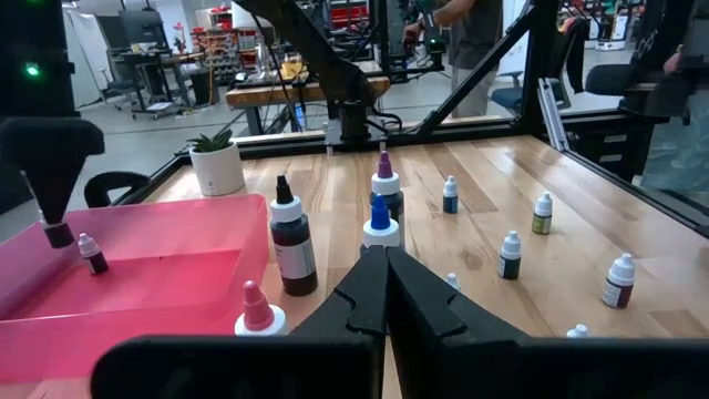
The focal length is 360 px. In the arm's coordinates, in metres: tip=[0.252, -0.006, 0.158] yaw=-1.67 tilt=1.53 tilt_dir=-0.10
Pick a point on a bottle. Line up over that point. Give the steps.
Bottle: at (289, 225)
Spot straight below the gripper: below the picture
Gap right in the picture ≈ -0.079 m
Gap up in the picture ≈ 0.196 m
Picture right, in the arm's axes = (cos(yaw), sin(yaw)) = (cos(-1.67), sin(-1.67)) = (-0.099, -0.995)
Picture up, in the arm's axes = (-sin(yaw), cos(yaw)) = (0.995, -0.099)
Move = gap right · picture right + gap up · picture up = -0.079 · (-0.099, -0.995) + 0.196 · (0.995, -0.099) = (0.203, 0.059) m
Goal = tip + move = (0.252, -0.006) + (0.203, 0.059) = (0.455, 0.053) m
Length of the move = √(0.203² + 0.059²) = 0.211 m
Lined up before the move (within 0.02 m)? 0.211 ≥ 0.02, so no
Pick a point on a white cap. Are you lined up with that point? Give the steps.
White cap: at (451, 186)
Spot straight below the gripper: below the picture
Gap right in the picture ≈ 0.100 m
Gap up in the picture ≈ 0.344 m
Picture right, in the arm's axes = (cos(yaw), sin(yaw)) = (cos(-1.67), sin(-1.67)) = (-0.099, -0.995)
Picture up, in the arm's axes = (-sin(yaw), cos(yaw)) = (0.995, -0.099)
Move = gap right · picture right + gap up · picture up = 0.100 · (-0.099, -0.995) + 0.344 · (0.995, -0.099) = (0.332, -0.134) m
Goal = tip + move = (0.252, -0.006) + (0.332, -0.134) = (0.584, -0.140) m
Length of the move = √(0.332² + (-0.134)²) = 0.358 m
Lined up (within 0.02 m)? 0.358 ≥ 0.02, so no
